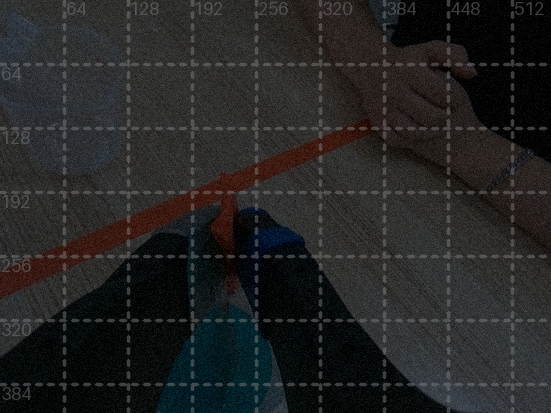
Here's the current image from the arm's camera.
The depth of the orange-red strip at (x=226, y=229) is 4.6 inches.
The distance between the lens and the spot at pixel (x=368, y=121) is 18.0 inches.
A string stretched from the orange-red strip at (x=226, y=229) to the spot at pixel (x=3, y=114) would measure 13.2 inches.
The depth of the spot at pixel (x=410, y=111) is 15.3 inches.
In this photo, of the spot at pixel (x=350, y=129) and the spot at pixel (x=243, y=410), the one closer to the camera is the spot at pixel (x=243, y=410).
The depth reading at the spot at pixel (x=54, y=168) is 12.3 inches.
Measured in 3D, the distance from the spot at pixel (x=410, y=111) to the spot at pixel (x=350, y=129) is 2.9 inches.
